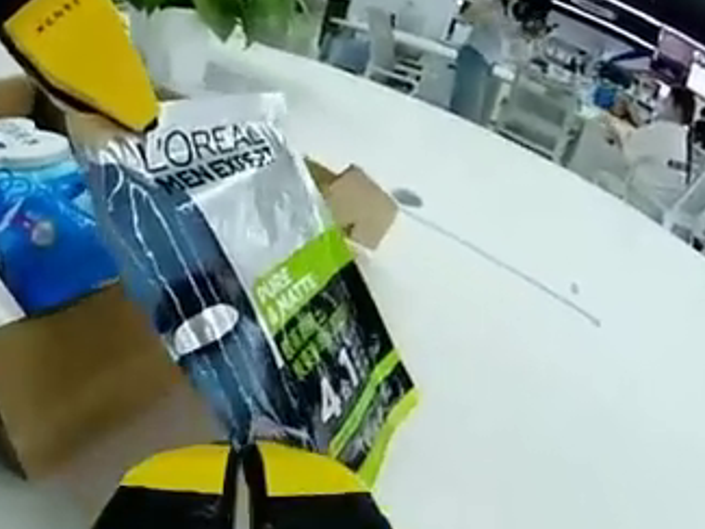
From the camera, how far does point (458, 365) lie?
302mm

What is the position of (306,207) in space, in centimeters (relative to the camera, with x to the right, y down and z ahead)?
(-1.6, -2.0, 16.1)

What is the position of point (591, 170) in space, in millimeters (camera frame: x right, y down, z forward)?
(1505, -532, 2530)

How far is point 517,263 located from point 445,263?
100mm

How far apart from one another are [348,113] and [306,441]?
68.6 centimetres

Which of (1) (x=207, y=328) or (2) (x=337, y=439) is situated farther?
(2) (x=337, y=439)

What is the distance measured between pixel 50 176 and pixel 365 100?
0.72 metres

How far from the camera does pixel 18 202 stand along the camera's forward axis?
0.701ft

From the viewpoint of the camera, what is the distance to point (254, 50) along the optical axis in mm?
1073

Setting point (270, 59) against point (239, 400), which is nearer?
point (239, 400)

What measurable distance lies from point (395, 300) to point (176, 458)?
260 mm

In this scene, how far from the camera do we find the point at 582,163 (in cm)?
258.5

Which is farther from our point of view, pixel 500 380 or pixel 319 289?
pixel 500 380

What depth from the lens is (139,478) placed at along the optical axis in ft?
0.27

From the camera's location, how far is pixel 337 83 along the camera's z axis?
0.95 m

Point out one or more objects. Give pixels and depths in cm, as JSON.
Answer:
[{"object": "white table", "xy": [571, 389], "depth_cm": 31.5}, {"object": "blue wipes pack", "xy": [18, 237], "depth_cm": 19.9}]

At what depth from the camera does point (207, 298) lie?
0.385 ft

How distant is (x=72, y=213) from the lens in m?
0.20
